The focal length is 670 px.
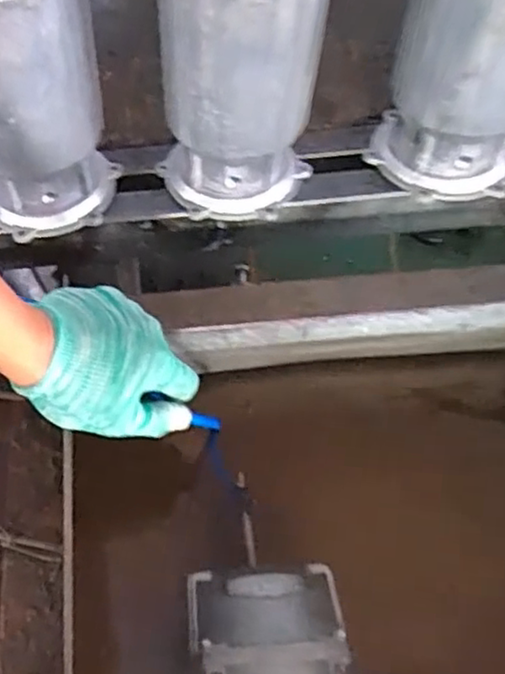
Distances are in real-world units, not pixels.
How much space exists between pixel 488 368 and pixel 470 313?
0.092 m

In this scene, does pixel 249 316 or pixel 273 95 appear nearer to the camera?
pixel 273 95

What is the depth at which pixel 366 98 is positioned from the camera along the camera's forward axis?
2.333ft

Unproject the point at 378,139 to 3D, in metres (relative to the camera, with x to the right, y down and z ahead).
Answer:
(0.120, -0.195, 0.686)

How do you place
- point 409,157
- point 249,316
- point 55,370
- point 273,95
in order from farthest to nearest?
point 409,157 > point 249,316 > point 273,95 > point 55,370

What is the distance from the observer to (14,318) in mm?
388

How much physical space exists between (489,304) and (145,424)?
31.1cm

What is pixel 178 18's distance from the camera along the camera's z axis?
0.473 metres

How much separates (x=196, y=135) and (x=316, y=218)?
15.5 cm

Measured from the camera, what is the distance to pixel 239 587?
20.84 inches

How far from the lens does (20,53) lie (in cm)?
45.1

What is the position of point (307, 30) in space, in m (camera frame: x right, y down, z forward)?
(0.036, -0.215, 0.482)

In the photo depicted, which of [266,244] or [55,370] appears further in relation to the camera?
[266,244]

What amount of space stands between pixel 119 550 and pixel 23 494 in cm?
18.6

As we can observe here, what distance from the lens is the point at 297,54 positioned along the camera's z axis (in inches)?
19.50

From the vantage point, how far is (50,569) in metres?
0.435

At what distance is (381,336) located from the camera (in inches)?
24.06

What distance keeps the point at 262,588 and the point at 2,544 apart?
0.675 feet

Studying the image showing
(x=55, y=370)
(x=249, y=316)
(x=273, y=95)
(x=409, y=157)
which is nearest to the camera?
(x=55, y=370)

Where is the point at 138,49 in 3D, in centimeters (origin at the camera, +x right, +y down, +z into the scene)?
(-13.1, -32.6, 74.7)

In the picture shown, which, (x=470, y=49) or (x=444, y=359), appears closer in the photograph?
(x=470, y=49)

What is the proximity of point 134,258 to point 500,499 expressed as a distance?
0.380 meters

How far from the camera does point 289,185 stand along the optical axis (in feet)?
2.088
